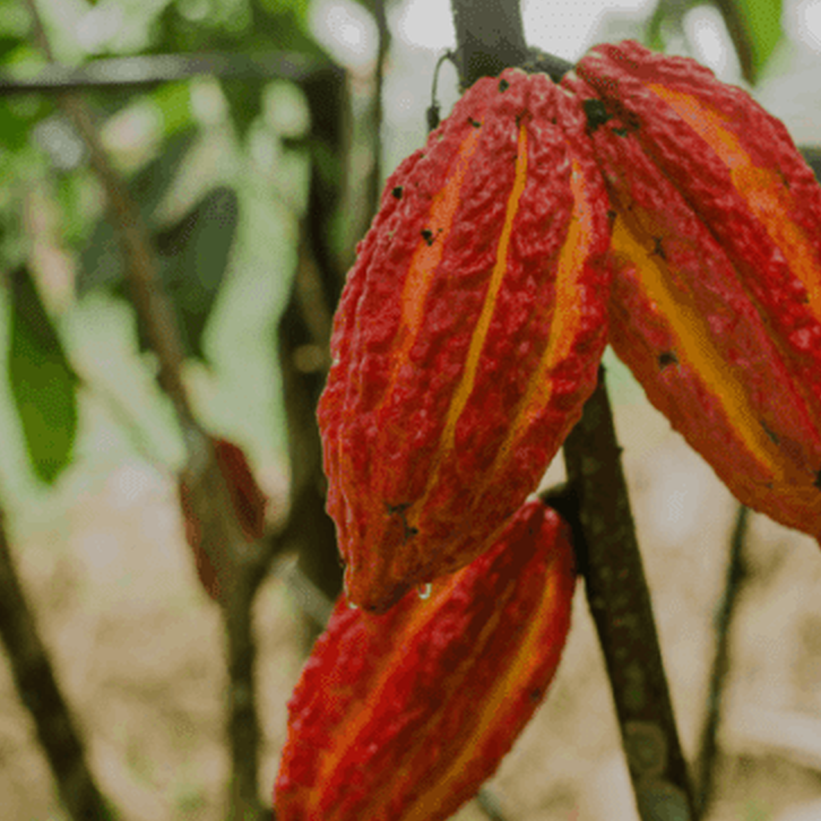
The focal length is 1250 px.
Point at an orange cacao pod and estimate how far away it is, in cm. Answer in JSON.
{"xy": [462, 338], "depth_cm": 39.8}
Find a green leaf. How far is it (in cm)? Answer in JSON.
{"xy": [41, 383], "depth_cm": 104.7}
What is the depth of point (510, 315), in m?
0.395
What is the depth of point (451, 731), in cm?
46.5
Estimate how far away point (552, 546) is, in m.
0.453
